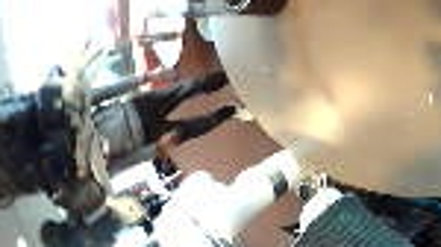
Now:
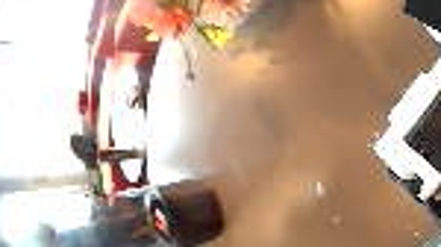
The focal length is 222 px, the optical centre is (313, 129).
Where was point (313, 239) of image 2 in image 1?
out of view
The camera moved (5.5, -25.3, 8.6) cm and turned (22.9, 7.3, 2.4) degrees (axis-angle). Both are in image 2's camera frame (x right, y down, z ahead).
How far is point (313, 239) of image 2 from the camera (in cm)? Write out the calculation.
In image 1: out of view, so can't triangulate
Estimated depth ≈ 25.9 cm
